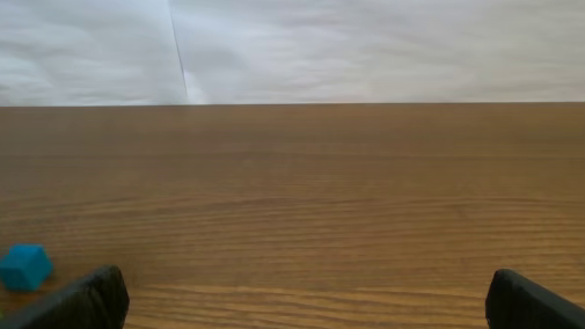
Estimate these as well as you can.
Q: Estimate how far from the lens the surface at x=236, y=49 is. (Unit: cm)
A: Roughly 60.0 cm.
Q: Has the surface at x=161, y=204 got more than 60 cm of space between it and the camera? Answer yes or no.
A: No.
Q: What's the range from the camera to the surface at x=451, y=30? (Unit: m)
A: Roughly 0.557 m.
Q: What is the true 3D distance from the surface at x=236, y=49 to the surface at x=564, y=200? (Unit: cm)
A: Looks like 48.3 cm.
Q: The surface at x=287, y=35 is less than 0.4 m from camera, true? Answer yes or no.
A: No.
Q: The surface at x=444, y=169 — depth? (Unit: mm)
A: About 450 mm.
